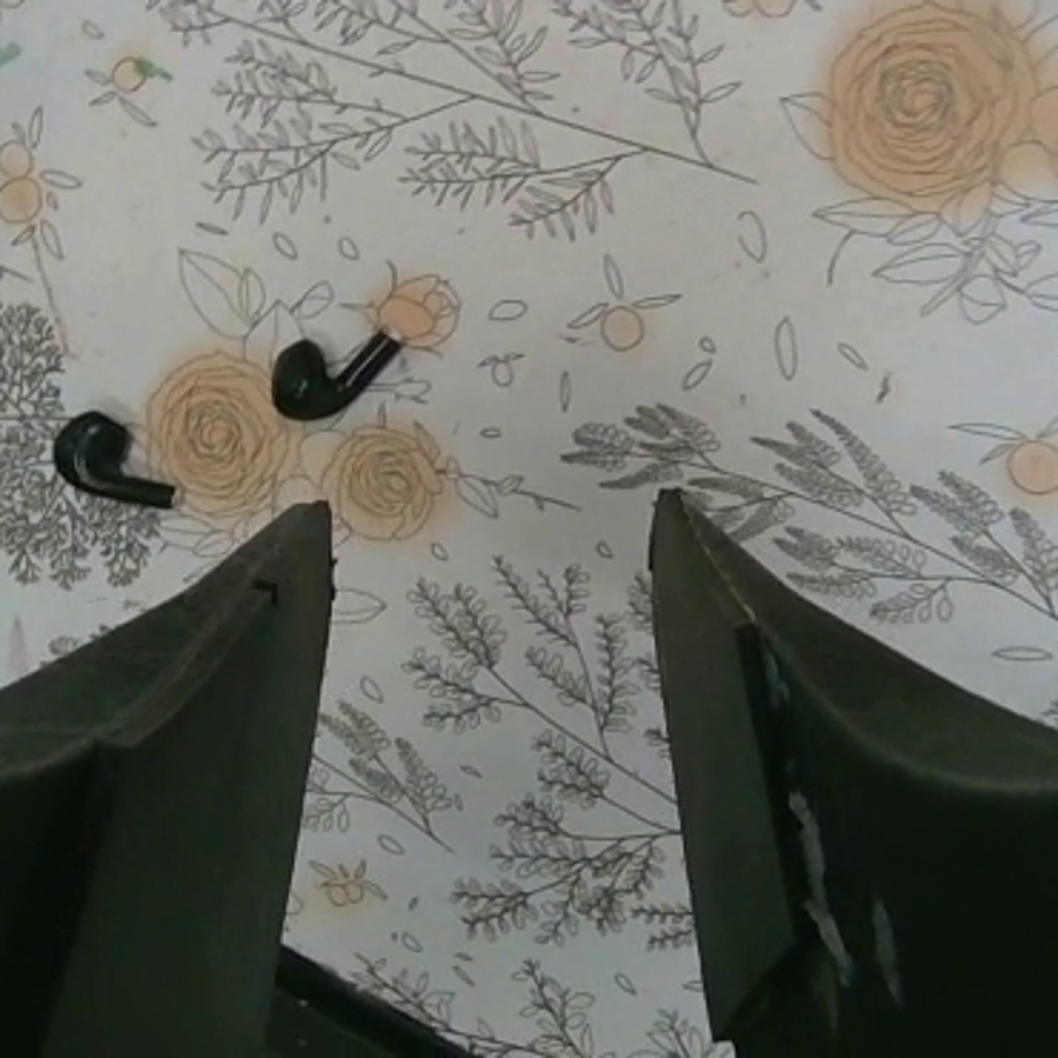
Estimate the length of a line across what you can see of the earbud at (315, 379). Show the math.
Actual size ≈ 2.4 cm
Opposite edges: (274, 384), (379, 372)
Size in pixels = √((379 − 274)² + (384 − 372)²) = 106 px
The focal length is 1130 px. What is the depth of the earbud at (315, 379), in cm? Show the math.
Depth = focal length × actual size / size in pixels = 1130 × 2.4 / 106 = 25.6 cm
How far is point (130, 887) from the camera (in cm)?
7.0
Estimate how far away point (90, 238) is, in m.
0.271
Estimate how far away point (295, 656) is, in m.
0.122
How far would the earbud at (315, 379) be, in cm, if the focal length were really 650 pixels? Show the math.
Depth = focal length × actual size / size in pixels = 650 × 2.4 / 106 = 14.7 cm
